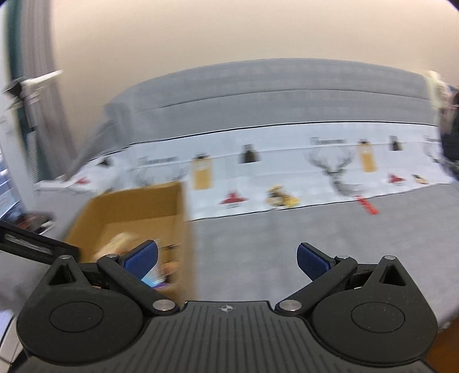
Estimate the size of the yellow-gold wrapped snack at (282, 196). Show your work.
True size ≈ 8.8 cm
Endpoints: (267, 196), (295, 196)
Apparent size = 295 - 267 = 28 px
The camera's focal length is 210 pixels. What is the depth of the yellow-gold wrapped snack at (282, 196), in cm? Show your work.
Depth = focal length · true size / apparent size = 210 · 8.8 / 28 = 66.0 cm
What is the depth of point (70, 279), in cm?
7.0
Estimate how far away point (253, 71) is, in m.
0.673
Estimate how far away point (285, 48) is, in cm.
71.3
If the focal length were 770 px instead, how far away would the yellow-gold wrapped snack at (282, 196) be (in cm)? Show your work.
Depth = focal length · true size / apparent size = 770 · 8.8 / 28 = 242.0 cm
